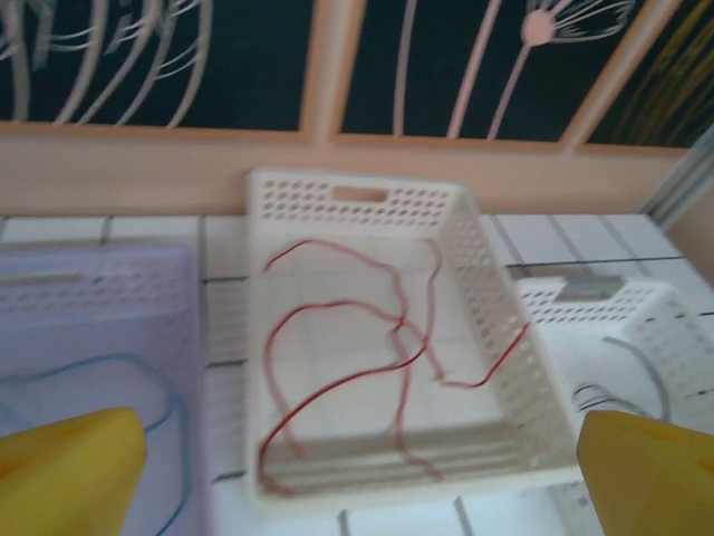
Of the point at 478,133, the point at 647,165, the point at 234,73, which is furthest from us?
the point at 647,165

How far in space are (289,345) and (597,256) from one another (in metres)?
0.465

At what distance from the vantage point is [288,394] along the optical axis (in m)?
0.398

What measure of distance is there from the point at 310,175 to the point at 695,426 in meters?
0.484

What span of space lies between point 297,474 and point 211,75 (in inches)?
14.24

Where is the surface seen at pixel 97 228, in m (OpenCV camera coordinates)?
(-0.281, -0.046, 0.479)

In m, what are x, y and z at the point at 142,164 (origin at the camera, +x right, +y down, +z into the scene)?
(-0.224, -0.111, 0.462)

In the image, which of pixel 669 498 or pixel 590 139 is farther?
pixel 590 139

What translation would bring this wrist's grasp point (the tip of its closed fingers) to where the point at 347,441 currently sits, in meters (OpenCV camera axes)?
(-0.008, 0.114, 0.287)

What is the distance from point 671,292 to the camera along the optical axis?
483mm

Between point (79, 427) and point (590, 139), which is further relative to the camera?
point (590, 139)

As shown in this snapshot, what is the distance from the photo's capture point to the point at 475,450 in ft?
1.304

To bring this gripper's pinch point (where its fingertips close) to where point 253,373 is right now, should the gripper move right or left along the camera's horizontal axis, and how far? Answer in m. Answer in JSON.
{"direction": "left", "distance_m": 0.075}

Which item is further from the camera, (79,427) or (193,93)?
(193,93)

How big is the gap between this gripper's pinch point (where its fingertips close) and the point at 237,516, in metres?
0.294

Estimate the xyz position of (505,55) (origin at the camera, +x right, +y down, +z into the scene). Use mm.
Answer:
(161, -230, 468)

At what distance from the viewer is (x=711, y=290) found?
0.629 metres

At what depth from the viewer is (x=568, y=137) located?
583 millimetres

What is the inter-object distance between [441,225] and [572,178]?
245mm

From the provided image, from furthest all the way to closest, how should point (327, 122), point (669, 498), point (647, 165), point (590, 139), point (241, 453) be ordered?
point (647, 165) → point (590, 139) → point (327, 122) → point (241, 453) → point (669, 498)

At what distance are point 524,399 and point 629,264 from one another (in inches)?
14.04

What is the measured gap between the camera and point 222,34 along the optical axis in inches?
15.13

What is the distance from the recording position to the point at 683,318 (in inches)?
18.49

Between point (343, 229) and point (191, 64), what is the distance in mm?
238

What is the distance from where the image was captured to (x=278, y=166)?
50.7 centimetres

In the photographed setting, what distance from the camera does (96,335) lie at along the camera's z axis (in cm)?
39.5

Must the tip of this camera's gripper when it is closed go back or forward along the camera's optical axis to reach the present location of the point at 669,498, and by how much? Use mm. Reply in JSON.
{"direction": "back", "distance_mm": 25}
